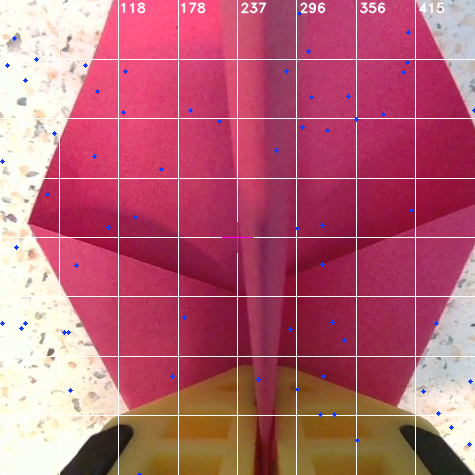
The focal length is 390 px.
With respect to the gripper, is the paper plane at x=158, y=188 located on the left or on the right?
Compared with the jaws, the paper plane at x=158, y=188 is off to the left.
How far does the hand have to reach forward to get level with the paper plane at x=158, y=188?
In the pointing direction, the distance still to close between the jaws and the paper plane at x=158, y=188 is 1.2 cm.
